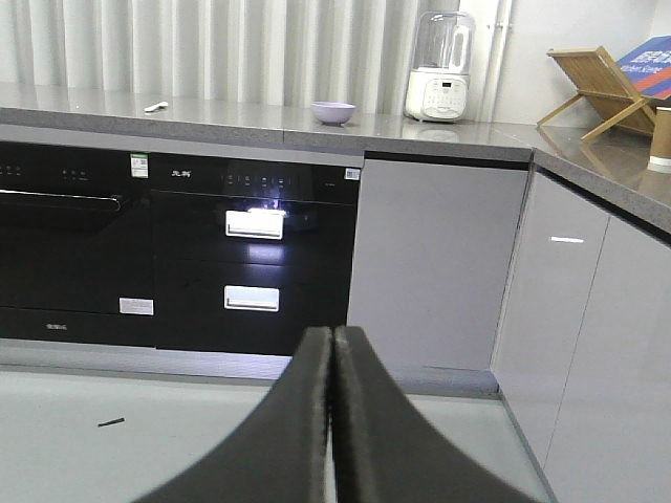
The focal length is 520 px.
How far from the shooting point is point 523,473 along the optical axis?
1.411 meters

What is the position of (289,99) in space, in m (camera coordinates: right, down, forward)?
(-0.177, -0.531, 2.017)

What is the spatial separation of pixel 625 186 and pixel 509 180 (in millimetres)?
463

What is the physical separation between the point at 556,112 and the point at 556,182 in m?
0.814

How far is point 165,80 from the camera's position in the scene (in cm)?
202.5

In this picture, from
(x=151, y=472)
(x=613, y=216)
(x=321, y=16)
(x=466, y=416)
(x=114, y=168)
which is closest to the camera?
(x=613, y=216)

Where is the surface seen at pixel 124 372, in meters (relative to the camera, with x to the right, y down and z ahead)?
(-0.679, 0.441, 1.680)

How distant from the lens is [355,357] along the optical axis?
9.9cm

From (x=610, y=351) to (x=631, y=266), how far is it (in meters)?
0.173

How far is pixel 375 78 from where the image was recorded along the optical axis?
197.1 cm

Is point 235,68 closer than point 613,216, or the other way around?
point 613,216

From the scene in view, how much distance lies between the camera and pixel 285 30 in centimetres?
191.6

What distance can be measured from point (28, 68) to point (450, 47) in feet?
5.192

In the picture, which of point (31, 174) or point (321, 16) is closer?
point (31, 174)

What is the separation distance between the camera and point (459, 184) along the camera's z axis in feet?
4.805

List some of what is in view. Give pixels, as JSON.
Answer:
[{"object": "grey counter", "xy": [232, 119]}]

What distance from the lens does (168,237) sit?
151.6cm

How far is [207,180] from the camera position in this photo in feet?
4.785
